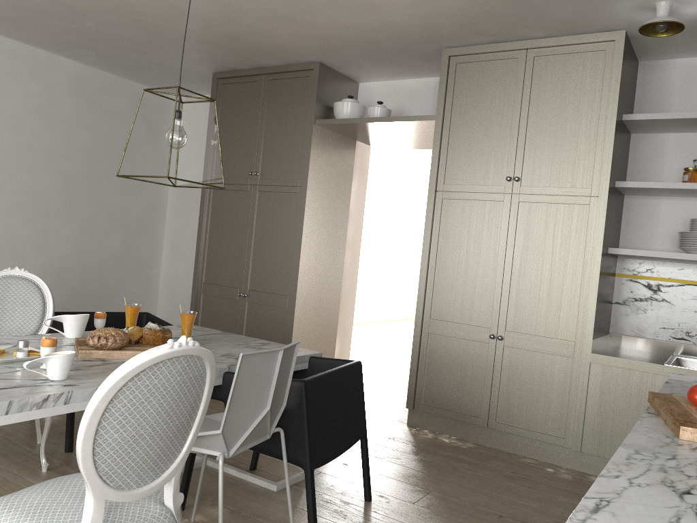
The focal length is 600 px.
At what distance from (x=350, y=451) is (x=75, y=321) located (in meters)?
1.55

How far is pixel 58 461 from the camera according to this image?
269cm

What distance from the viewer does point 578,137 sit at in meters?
3.33

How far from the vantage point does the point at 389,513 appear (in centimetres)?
250

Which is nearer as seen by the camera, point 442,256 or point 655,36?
point 655,36

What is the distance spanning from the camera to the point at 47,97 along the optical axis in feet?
15.6

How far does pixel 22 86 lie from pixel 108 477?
165 inches

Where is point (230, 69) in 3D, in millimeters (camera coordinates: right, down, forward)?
(-917, -1493, 4687)

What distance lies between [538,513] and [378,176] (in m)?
6.97

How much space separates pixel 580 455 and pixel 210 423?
2152 mm

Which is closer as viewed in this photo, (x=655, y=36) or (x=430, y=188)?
(x=655, y=36)

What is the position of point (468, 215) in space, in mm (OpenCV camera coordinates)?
(727, -278, 3654)

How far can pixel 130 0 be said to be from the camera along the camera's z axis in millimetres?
3483

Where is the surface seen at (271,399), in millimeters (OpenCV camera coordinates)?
(-240, 432, 1892)

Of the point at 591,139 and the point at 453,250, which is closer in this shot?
the point at 591,139

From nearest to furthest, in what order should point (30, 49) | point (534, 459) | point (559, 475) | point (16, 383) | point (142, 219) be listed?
point (16, 383) → point (559, 475) → point (534, 459) → point (30, 49) → point (142, 219)

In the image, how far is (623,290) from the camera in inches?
143

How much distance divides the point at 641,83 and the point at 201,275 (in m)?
3.39

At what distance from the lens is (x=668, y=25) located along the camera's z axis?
9.50ft

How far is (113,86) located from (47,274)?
5.58 ft

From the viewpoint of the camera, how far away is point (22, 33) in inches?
169

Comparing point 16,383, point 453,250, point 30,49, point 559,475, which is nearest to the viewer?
point 16,383

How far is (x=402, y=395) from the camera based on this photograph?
464cm
